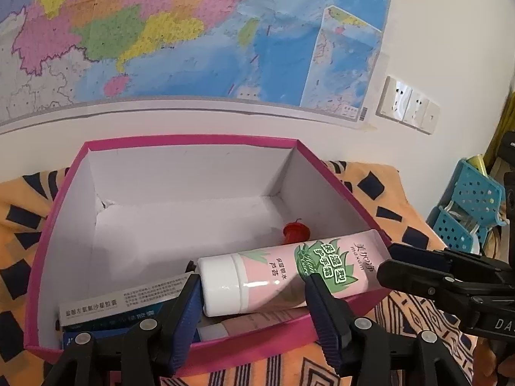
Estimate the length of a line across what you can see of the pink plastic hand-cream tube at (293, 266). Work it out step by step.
Actual span ≈ 3.6 cm
Edges: (290, 244), (300, 305)
Span in the image = sqrt((300 - 290)^2 + (305 - 244)^2) = 62 px
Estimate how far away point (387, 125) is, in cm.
41.3
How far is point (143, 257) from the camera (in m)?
0.249
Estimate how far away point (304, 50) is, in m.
0.275
